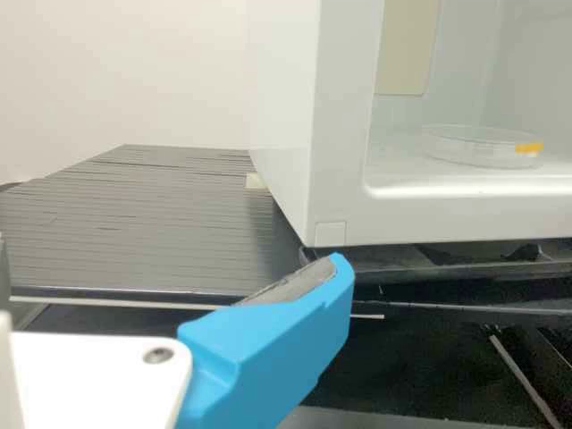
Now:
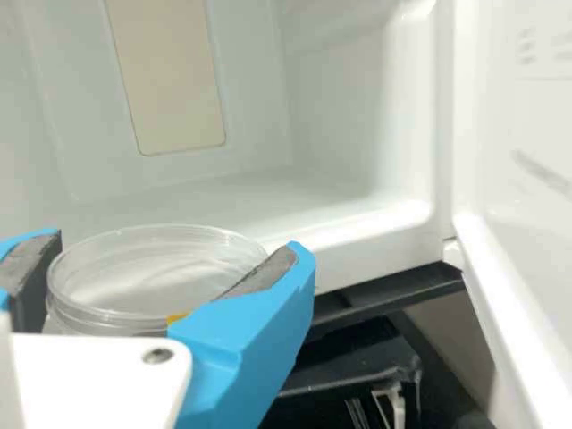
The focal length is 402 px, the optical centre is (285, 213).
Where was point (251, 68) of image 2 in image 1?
[468, 27]
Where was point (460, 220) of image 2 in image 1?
out of view
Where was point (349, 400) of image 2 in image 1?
out of view
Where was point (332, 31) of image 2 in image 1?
out of view
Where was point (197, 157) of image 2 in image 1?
[395, 105]
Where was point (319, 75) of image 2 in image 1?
[556, 42]
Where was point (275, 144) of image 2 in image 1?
[467, 105]
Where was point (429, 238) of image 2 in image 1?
out of view
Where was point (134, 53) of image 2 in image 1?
out of view
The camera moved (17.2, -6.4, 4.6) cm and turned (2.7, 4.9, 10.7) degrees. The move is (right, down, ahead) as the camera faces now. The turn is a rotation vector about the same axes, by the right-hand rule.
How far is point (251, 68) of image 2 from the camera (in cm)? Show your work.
In image 1: (468, 27)
Lens distortion: small
Corrected for the turn = (468, 27) rotated by (-2.7, -4.9, -10.7) degrees = (391, 29)
Disparity in x = 391 − 251 = 140 px
Pixels from centre = 391 − 285 = 106 px
Depth = (focal length × move right − pixels from centre × move ahead) / disparity = (402 × 17.2 − 106 × 4.6) / 140 = (6914.4 − 487.6) / 140 = 6426.8 / 140 = 45.9 cm
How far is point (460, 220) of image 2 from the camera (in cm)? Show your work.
In image 1: out of view, so can't triangulate
Depth ≈ 25.5 cm
